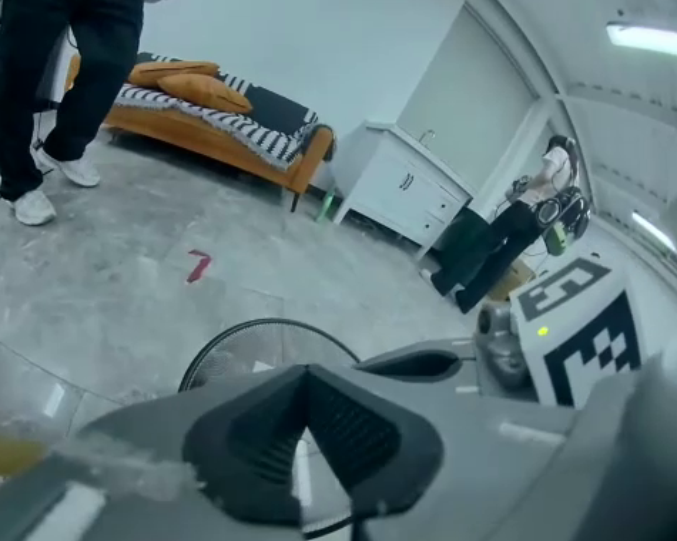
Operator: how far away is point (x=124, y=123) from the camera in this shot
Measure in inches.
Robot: Somewhere near 25.0 inches.
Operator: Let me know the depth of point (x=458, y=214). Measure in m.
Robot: Looks like 2.029 meters.
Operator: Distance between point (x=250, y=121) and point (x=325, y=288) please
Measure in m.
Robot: Roughly 1.043 meters in a straight line.
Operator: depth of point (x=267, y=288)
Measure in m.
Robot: It's 0.658 meters away.
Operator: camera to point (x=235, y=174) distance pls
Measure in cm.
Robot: Somewhere near 127.9 centimeters.
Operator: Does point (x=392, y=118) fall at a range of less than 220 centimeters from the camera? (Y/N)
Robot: Y
